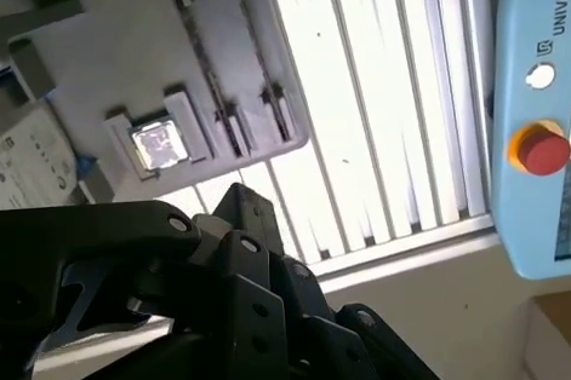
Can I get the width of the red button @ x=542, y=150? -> 3.1 centimetres.
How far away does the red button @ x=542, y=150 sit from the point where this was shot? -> 31.2 centimetres.
